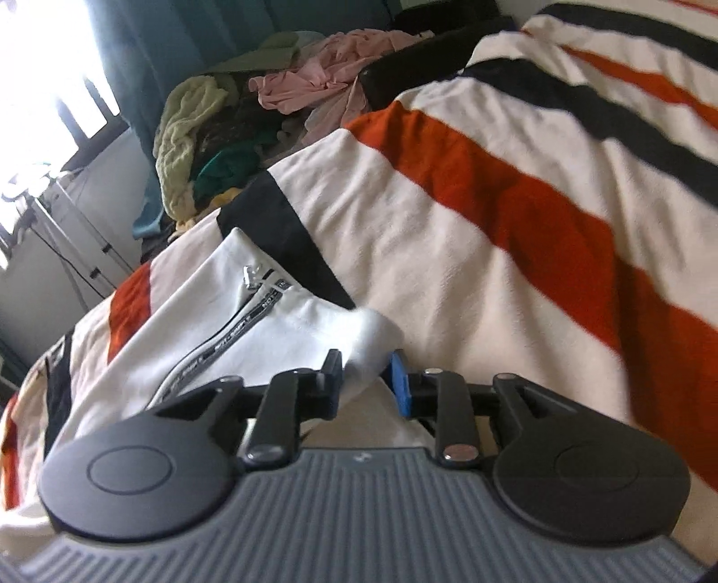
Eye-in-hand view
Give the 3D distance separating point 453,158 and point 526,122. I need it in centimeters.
10.3 cm.
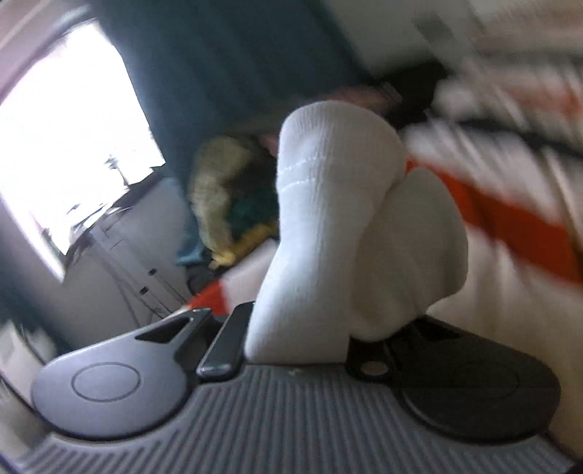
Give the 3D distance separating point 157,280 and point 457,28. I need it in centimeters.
205.9 cm.
